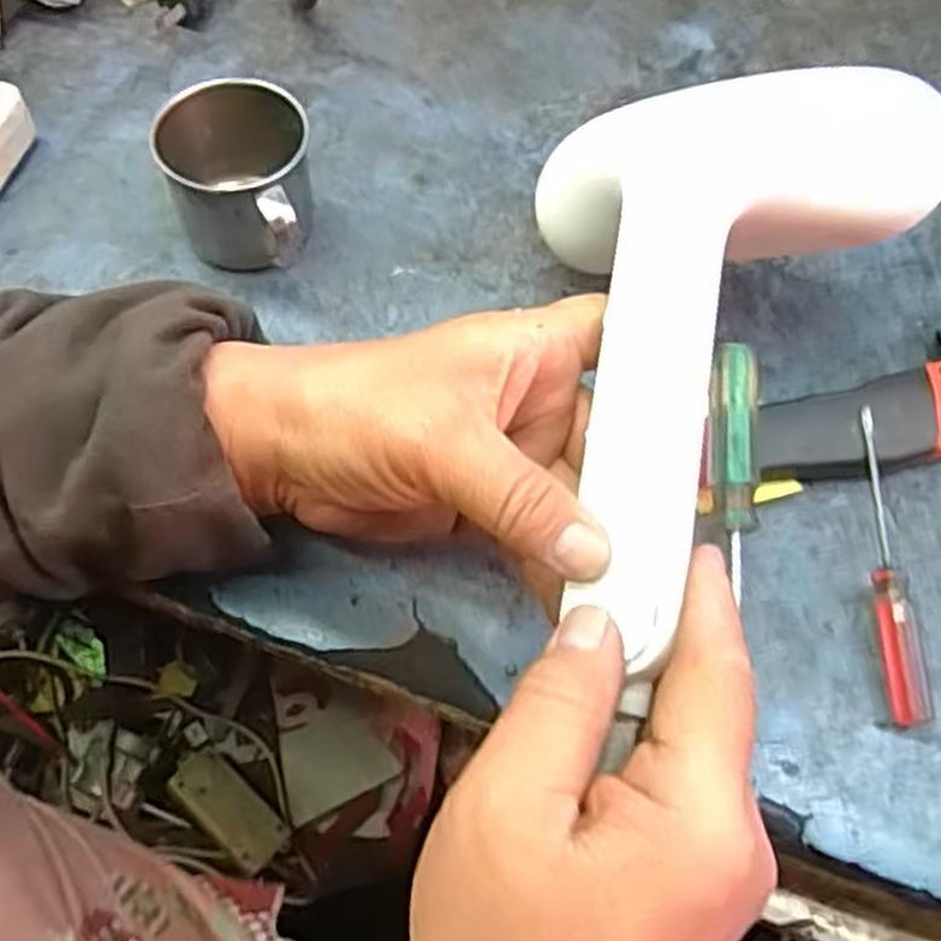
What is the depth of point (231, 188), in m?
0.40
